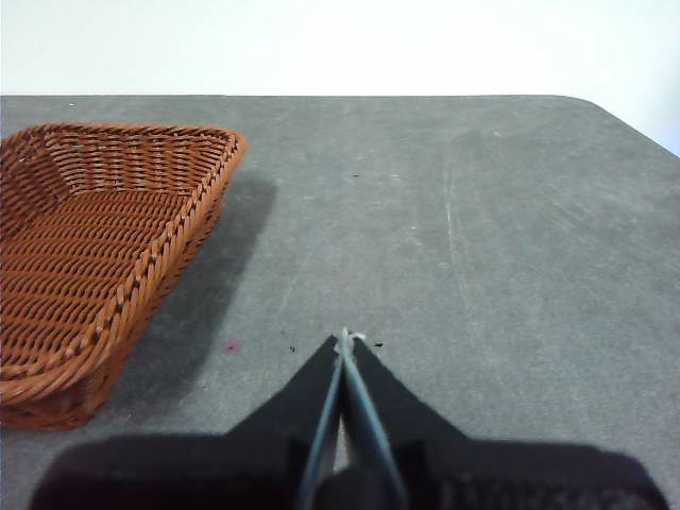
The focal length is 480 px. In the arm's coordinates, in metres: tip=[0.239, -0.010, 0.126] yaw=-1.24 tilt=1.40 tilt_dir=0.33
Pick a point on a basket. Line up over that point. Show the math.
Basket: at (96, 256)
Spot straight below the gripper: below the picture
Offset right in the picture: about -0.177 m
Offset up in the picture: about 0.201 m
Picture right, in the arm's axes = (cos(yaw), sin(yaw)) = (cos(-1.24), sin(-1.24)) = (0.325, -0.946)
Picture up, in the arm's axes = (-sin(yaw), cos(yaw)) = (0.946, 0.325)
Move = offset right * picture right + offset up * picture up = -0.177 * (0.325, -0.946) + 0.201 * (0.946, 0.325) = (0.133, 0.233) m
New position = tip + move = (0.239, -0.010) + (0.133, 0.233) = (0.372, 0.223) m
Length of the move = sqrt(0.133^2 + 0.233^2) = 0.268 m
Lined up before moving (within 0.02 m)? 0.268 >= 0.02, so no
